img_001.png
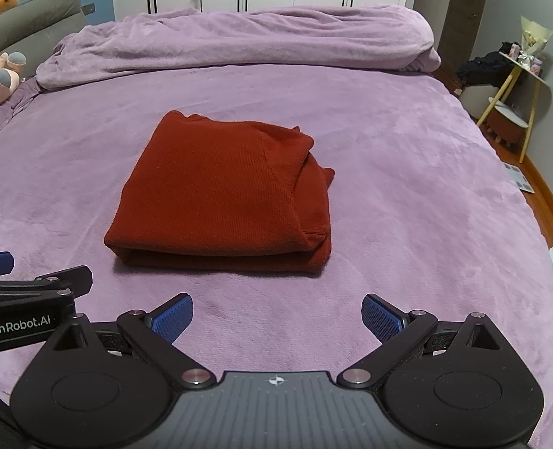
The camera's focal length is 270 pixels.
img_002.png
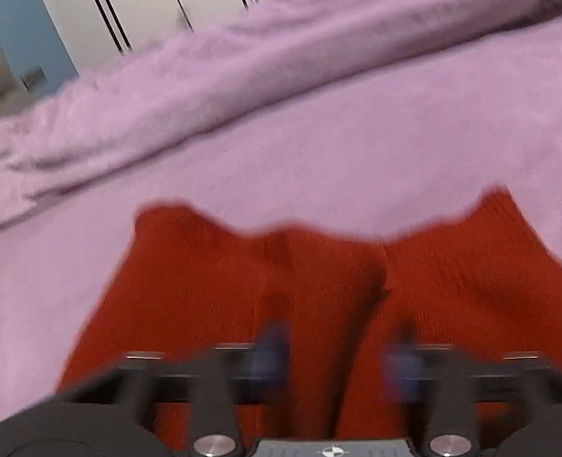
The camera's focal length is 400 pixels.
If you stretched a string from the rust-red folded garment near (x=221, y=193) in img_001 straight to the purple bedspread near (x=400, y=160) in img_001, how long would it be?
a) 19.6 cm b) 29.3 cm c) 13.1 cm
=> b) 29.3 cm
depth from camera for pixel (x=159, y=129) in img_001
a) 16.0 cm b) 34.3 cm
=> b) 34.3 cm
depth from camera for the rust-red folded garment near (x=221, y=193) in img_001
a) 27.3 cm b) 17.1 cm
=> a) 27.3 cm
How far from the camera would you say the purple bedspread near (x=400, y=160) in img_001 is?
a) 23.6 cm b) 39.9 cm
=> b) 39.9 cm
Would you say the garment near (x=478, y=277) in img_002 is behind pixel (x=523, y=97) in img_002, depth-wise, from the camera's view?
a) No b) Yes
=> a) No
